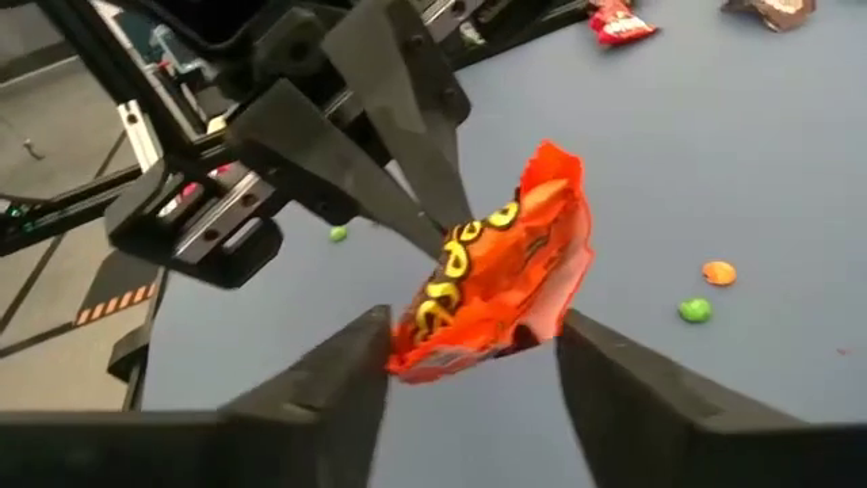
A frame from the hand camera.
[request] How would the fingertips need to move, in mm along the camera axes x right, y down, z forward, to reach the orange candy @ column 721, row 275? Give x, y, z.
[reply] 152, -2, 139
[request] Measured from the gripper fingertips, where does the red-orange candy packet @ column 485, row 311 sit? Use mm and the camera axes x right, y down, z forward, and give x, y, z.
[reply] 0, -5, -16
